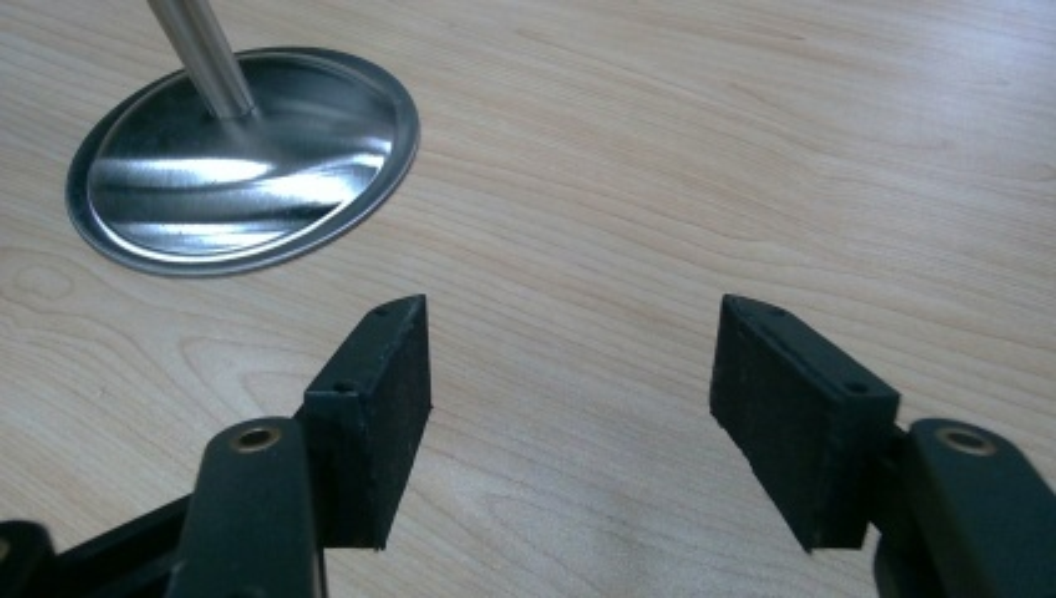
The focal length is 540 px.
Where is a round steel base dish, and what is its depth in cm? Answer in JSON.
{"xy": [207, 195], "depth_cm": 21.2}
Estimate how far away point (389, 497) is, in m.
0.077
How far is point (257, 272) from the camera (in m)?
0.199
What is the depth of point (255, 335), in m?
0.184
